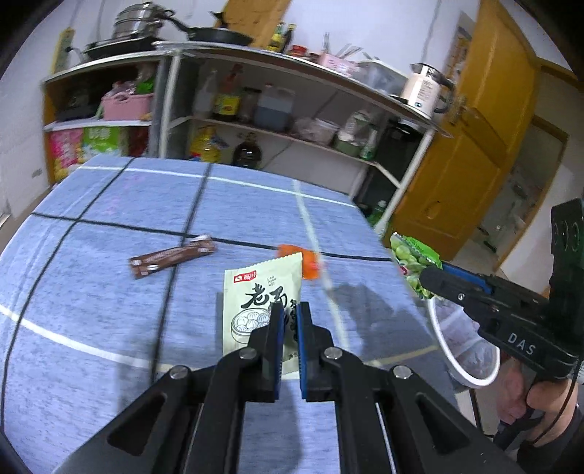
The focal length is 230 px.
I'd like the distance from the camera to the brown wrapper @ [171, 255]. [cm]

I'd say 20.6 centimeters.

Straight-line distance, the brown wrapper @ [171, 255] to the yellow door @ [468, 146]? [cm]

Roughly 133.0 centimeters in a straight line.

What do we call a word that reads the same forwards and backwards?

It is called a palindrome.

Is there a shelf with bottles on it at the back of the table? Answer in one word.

Yes

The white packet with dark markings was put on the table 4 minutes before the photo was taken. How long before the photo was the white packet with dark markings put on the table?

4 minutes

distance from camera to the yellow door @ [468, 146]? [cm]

Close to 79.6 centimeters.

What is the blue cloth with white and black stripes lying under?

It is under the brown wrapper, the orange item and the white packet with dark markings.

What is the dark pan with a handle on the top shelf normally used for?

It is normally used for cooking or frying food.

